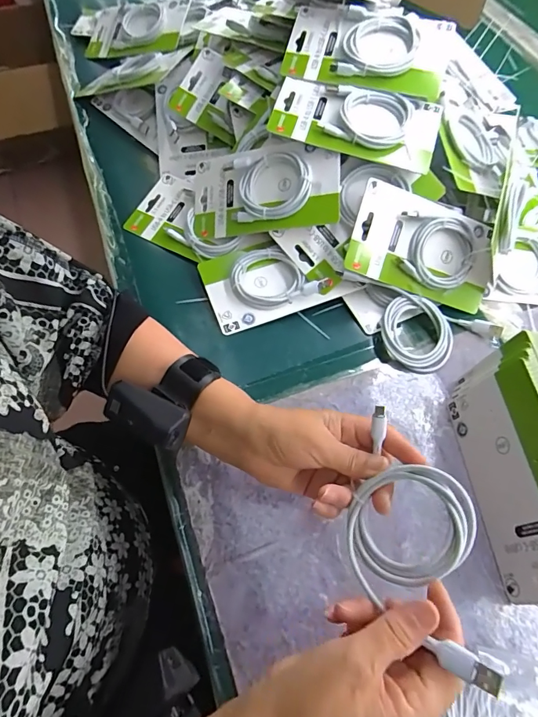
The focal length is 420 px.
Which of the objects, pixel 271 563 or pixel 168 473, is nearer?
pixel 271 563

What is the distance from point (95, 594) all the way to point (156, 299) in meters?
0.300

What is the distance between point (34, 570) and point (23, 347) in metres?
0.151

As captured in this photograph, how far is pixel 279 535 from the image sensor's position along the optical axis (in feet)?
1.192

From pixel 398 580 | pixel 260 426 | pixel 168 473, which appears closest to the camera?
pixel 398 580

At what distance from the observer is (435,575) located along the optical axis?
264 millimetres

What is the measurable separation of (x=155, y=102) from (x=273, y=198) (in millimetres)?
276

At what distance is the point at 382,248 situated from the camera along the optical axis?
0.461 metres

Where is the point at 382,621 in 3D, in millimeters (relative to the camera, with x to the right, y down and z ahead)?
(67, 154, 245)

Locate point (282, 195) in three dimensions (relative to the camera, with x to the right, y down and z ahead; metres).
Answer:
(0.015, -0.185, 0.480)

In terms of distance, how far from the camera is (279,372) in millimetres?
447

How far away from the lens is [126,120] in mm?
627

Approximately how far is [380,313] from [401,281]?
42 millimetres

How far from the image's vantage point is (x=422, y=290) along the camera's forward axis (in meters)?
0.479

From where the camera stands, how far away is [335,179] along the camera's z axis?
1.503 feet

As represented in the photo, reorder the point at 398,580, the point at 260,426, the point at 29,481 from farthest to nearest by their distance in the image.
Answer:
the point at 260,426 → the point at 398,580 → the point at 29,481

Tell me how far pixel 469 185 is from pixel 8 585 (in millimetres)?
532

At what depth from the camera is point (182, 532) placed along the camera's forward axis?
36.0cm

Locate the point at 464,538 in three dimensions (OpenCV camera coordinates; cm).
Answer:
(12.4, 11.5, 26.6)

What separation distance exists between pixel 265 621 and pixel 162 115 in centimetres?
61.9

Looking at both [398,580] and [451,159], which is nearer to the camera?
[398,580]

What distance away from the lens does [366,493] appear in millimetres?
307

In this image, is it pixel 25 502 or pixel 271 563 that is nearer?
pixel 25 502
